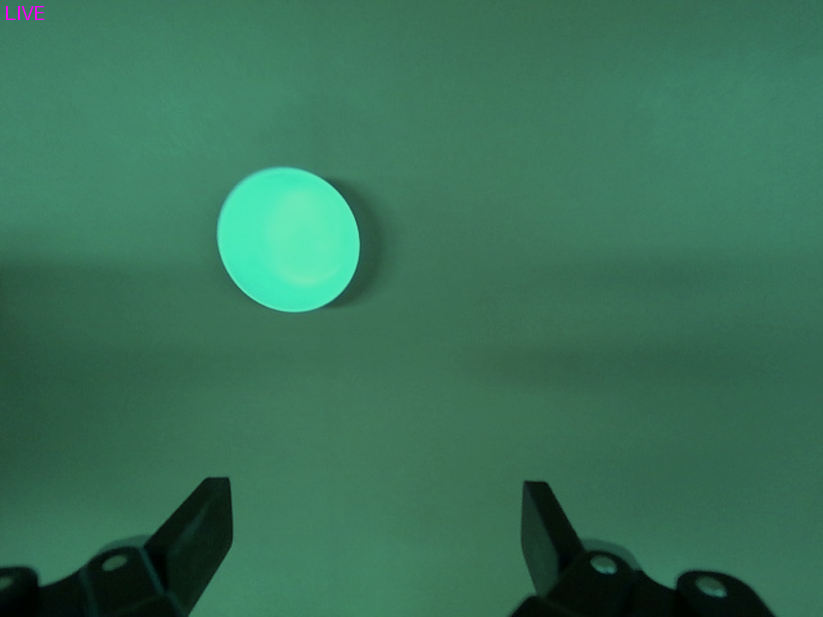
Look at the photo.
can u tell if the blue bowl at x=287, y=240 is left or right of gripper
left
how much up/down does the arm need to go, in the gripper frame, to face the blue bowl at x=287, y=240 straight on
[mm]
up: 89
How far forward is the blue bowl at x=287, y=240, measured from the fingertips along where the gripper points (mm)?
296
